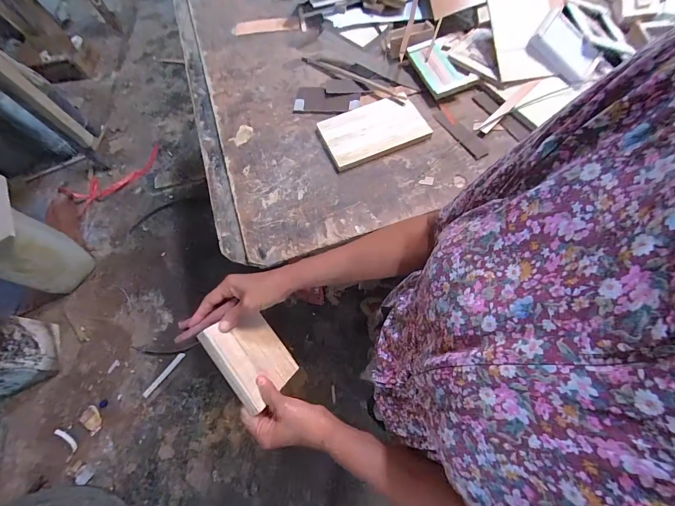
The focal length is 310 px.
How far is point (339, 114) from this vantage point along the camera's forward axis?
760 millimetres

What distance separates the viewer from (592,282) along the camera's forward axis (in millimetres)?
177

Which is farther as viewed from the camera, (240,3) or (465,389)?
(240,3)

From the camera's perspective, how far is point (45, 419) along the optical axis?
49.48 inches

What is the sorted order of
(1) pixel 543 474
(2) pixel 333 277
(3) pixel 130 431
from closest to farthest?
(1) pixel 543 474
(2) pixel 333 277
(3) pixel 130 431

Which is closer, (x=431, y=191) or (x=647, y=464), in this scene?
(x=647, y=464)

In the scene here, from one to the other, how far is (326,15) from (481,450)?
103.9 cm

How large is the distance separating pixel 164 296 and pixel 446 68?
141.0cm

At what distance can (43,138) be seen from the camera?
1589 mm

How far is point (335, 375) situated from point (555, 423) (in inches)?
44.27

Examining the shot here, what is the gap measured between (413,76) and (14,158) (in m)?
2.005

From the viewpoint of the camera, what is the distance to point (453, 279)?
0.840 ft

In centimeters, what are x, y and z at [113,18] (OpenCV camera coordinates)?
(-147.2, -154.3, 203.4)

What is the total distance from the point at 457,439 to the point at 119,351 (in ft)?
5.090

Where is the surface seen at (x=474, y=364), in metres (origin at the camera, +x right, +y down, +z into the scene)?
(0.097, 0.079, 0.219)

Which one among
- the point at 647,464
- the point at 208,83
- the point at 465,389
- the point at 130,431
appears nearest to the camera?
the point at 647,464

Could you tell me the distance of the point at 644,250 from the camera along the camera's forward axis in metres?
0.160

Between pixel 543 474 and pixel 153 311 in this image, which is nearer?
pixel 543 474

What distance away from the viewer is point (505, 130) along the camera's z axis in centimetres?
72.0

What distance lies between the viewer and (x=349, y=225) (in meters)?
0.647

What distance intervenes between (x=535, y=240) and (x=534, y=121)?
2.198ft

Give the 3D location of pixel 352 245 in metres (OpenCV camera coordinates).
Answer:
(0.019, -0.009, 0.410)

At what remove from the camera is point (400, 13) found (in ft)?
2.876
